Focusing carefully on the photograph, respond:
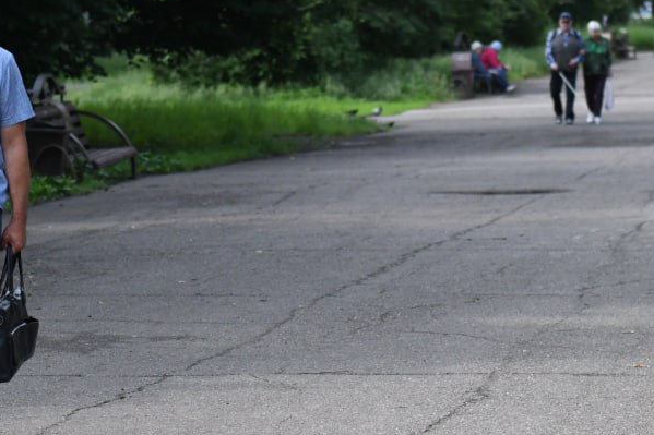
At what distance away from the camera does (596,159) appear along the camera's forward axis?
2427 cm

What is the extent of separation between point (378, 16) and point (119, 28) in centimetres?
2065

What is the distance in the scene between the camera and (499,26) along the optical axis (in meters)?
60.3

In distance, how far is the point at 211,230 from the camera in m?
16.6

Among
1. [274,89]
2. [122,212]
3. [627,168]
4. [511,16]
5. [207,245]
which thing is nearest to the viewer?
[207,245]

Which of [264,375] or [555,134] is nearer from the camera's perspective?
[264,375]

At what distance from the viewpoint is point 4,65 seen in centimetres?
743

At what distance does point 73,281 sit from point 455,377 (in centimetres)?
470

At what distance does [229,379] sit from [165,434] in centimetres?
135

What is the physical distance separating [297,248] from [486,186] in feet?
19.2

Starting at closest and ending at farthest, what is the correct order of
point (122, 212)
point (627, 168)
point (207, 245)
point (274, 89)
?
point (207, 245)
point (122, 212)
point (627, 168)
point (274, 89)

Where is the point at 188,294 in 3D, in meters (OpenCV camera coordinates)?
(-0.88, 0.49, 12.45)

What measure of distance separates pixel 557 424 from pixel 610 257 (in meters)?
6.18

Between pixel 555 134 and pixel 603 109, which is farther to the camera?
pixel 603 109

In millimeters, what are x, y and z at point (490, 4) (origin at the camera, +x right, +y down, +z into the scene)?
(4716, -6139, 56946)

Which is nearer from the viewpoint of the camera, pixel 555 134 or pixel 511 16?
pixel 555 134

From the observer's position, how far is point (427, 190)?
20304 millimetres

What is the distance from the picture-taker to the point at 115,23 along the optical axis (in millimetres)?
26683

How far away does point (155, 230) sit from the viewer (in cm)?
1675

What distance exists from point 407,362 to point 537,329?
1285 mm

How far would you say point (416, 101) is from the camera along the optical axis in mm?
44363

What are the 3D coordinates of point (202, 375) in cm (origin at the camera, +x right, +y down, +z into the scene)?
(-59, 76, 936)

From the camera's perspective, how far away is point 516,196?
19.3m
